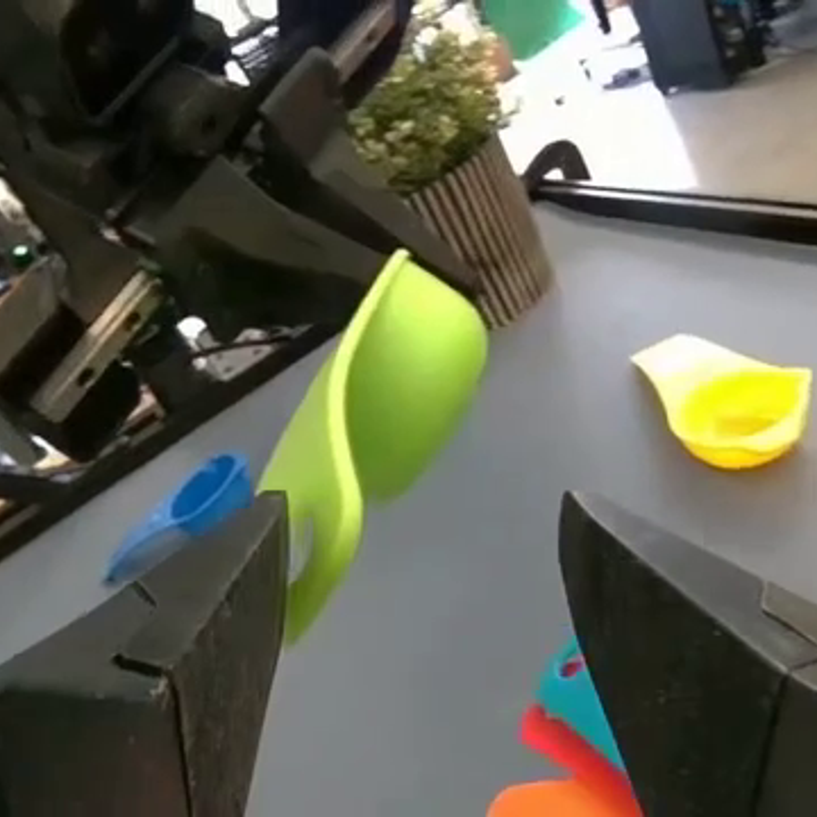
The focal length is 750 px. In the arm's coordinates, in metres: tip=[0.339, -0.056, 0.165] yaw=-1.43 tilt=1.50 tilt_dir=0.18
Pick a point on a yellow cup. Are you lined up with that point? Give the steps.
Yellow cup: pixel (720, 407)
Spot straight below the gripper: below the image
Error right in the image ≈ 0.093 m
Error up in the image ≈ 0.210 m
Image right, in the arm's axes = (cos(yaw), sin(yaw)) = (cos(-1.43), sin(-1.43)) = (0.140, -0.990)
Image up, in the arm's axes = (-sin(yaw), cos(yaw)) = (0.990, 0.140)
Move = error right · image right + error up · image up = 0.093 · (0.140, -0.990) + 0.210 · (0.990, 0.140) = (0.221, -0.063) m
New position = tip + move = (0.339, -0.056) + (0.221, -0.063) = (0.560, -0.119) m
Length of the move = √(0.221² + (-0.063)²) = 0.230 m
Lined up (within 0.02 m)? 0.230 ≥ 0.02, so no
